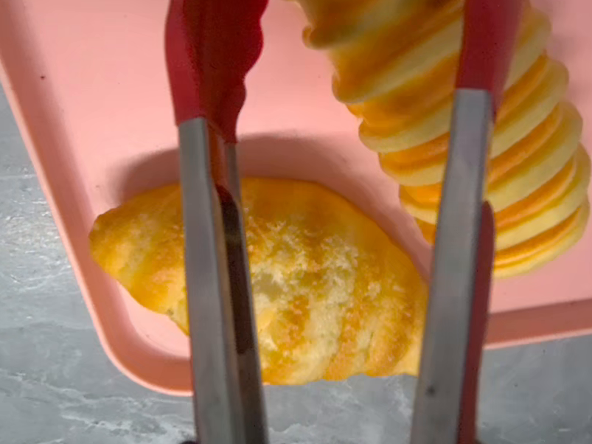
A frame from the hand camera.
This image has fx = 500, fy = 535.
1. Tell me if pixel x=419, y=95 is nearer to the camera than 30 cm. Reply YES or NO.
YES
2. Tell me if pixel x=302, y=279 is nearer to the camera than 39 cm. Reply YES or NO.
YES
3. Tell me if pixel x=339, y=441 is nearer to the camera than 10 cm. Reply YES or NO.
NO
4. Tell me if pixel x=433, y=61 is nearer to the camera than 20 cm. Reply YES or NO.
YES
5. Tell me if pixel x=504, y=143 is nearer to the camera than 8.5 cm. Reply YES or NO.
NO
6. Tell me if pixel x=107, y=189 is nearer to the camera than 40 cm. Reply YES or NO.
YES
